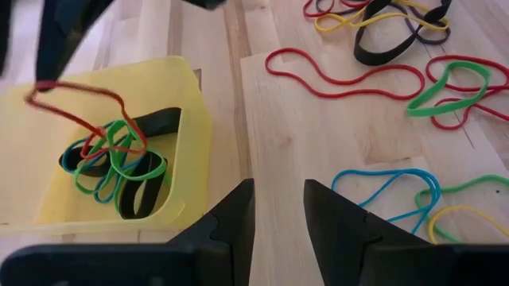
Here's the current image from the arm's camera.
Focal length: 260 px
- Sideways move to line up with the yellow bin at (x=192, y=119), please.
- Roughly 2.3 inches to the left.
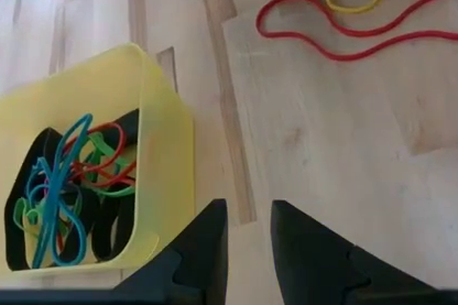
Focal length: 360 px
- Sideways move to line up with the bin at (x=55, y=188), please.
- Roughly 4.5 inches to the left.
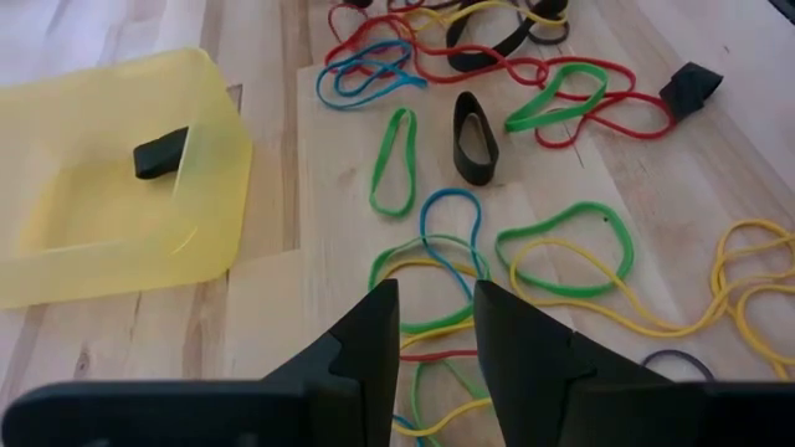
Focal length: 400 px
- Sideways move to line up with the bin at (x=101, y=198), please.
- Roughly 8.6 inches to the left.
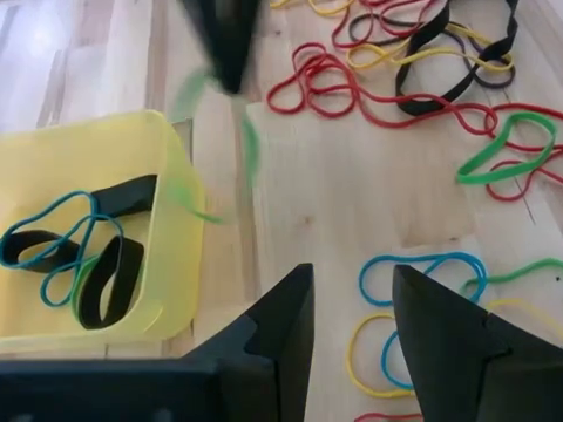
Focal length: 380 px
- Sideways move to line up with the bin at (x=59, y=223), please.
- Roughly 7.9 inches to the left.
